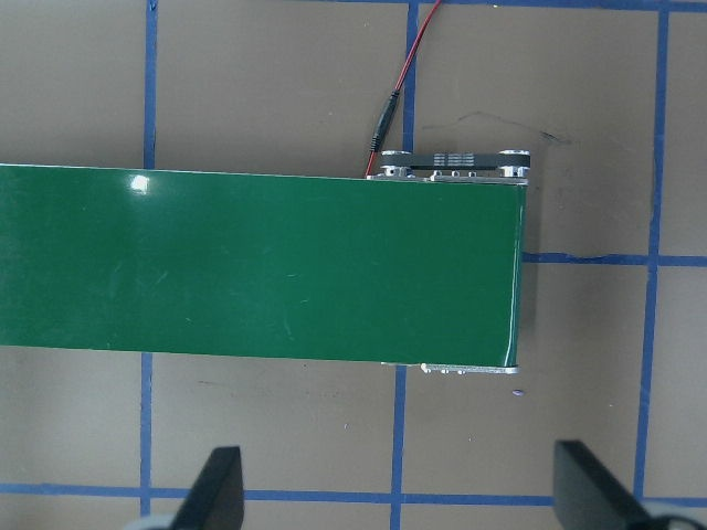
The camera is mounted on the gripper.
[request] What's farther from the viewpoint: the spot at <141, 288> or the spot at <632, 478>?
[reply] Probably the spot at <632, 478>.
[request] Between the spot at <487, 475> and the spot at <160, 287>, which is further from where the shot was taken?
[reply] The spot at <487, 475>.
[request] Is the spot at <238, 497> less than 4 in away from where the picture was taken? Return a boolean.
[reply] False
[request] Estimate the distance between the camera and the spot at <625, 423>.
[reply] Maybe 19.6 in.
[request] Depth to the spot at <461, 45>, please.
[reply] Estimated at 18.7 in.
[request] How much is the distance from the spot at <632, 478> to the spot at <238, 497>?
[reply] approx 19.4 in
